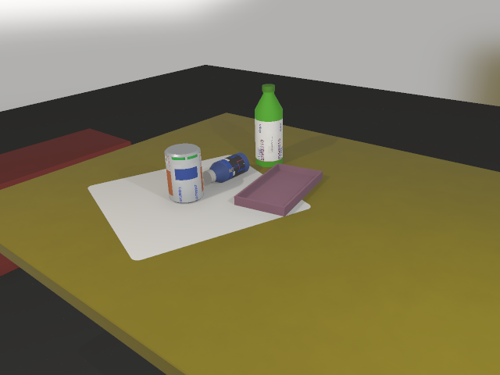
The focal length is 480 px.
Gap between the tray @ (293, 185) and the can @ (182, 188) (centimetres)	8 cm
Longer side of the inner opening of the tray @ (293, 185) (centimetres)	19 cm
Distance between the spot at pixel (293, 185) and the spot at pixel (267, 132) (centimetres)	16 cm
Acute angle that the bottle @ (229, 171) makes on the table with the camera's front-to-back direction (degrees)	43°
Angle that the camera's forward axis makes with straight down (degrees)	65°
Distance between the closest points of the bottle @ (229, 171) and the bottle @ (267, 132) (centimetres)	6 cm
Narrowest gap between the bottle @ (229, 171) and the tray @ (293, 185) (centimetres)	5 cm
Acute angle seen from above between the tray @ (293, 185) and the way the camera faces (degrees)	30°
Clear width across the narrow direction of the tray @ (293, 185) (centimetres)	11 cm
